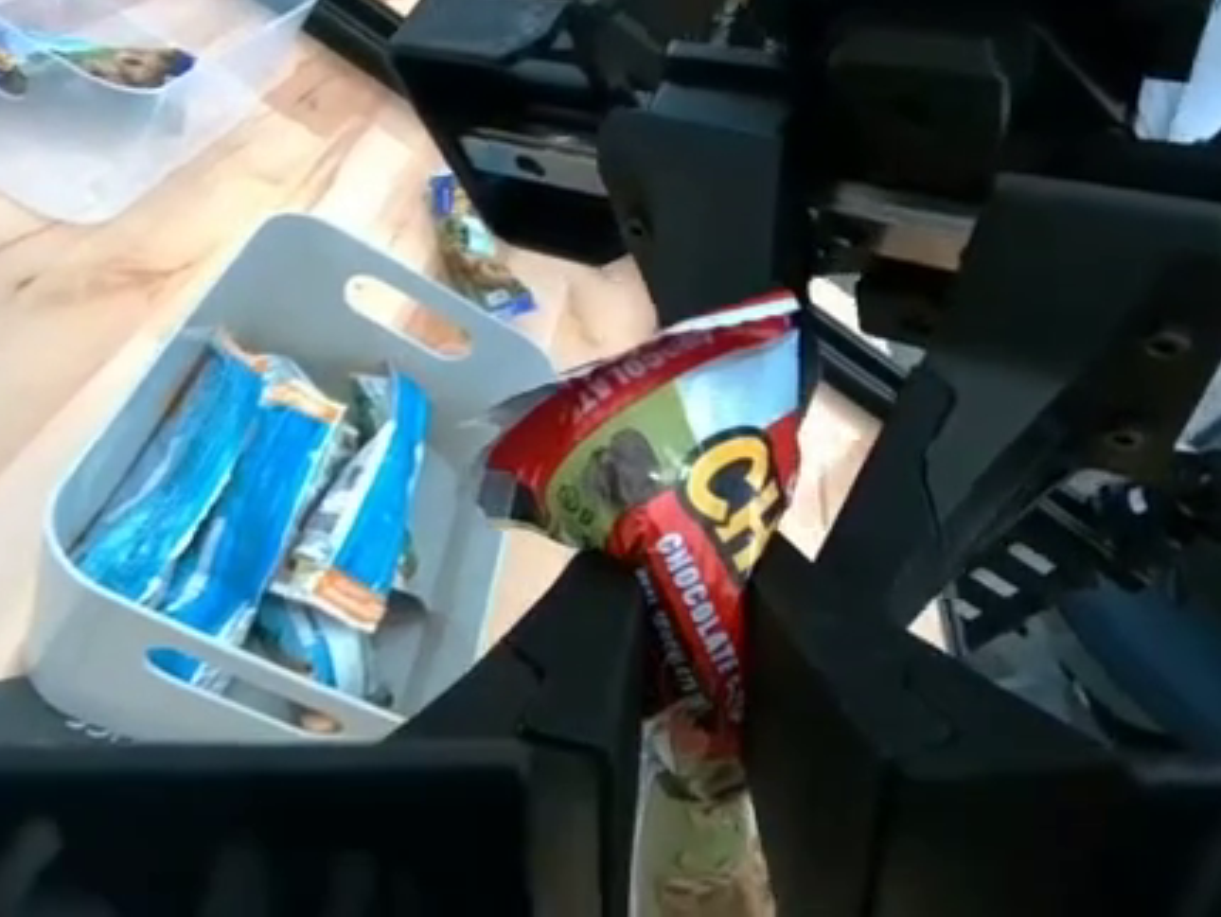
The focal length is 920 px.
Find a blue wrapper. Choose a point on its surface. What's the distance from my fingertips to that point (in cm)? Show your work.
Where the fingertips would meet: pixel (694, 576), depth ≈ 11.0 cm
Blue wrapper: pixel (234, 560), depth ≈ 31.3 cm
Forward = object depth - fingertip depth = 31.3 - 11.0 = 20.3 cm
Right of the fingertips ≈ -13.8 cm
Down from the fingertips ≈ 3.0 cm
Total distance = sqrt(forward^2 + right^2 + down^2) = sqrt(20.3^2 + (-13.8)^2 + 3.0^2) = 24.7 cm
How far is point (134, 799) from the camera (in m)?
0.034
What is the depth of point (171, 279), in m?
0.419
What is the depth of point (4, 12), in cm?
46.2
